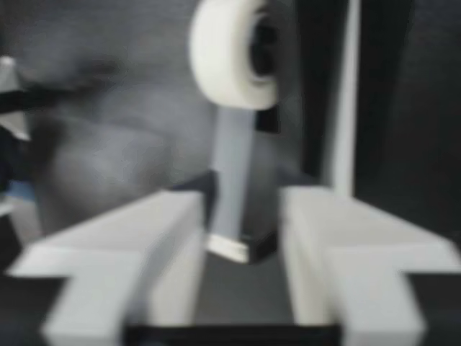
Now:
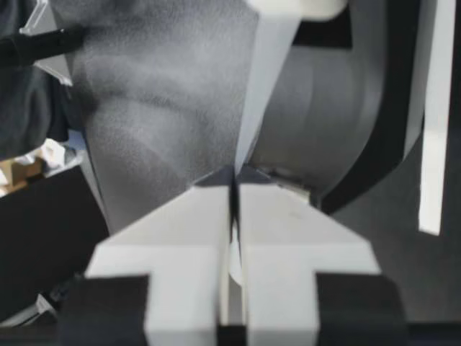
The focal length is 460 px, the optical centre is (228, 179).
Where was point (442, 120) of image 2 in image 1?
[346, 186]
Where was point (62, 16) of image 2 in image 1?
[24, 77]
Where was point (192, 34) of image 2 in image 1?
[149, 105]
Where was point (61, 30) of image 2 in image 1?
[23, 90]
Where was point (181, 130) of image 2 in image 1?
[134, 184]
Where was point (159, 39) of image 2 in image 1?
[119, 106]
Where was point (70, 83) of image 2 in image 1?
[27, 137]
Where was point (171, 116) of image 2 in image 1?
[126, 172]
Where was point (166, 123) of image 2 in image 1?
[121, 178]
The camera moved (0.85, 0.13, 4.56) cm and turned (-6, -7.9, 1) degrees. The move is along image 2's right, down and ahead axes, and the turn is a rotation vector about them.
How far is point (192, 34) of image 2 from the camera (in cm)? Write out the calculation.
Same point in image 1: (149, 105)
Lens distortion: small
Without the rotation = (149, 105) rotated by (6, 7.9, -1) degrees = (210, 57)
Shift in y = 57 - 34 = 23 px
Pixels from centre = 57 - 179 = -122 px
Depth = (focal length * move down - pixels from centre * move ahead) / shift = (460 * 0.13 - (-122) * 4.56) / 23 = (59.8 - (-556.32)) / 23 = 616.12 / 23 = 26.8 cm
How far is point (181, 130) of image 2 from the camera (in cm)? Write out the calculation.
Same point in image 1: (134, 184)
Lens distortion: small
Without the rotation = (134, 184) rotated by (6, 7.9, -1) degrees = (198, 137)
Shift in x = 198 - 181 = 17 px
Pixels from centre = 198 - 228 = -30 px
Depth = (focal length * move right - pixels from centre * move ahead) / shift = (460 * 0.85 - (-30) * 4.56) / 17 = (391 - (-136.8)) / 17 = 527.8 / 17 = 31.0 cm
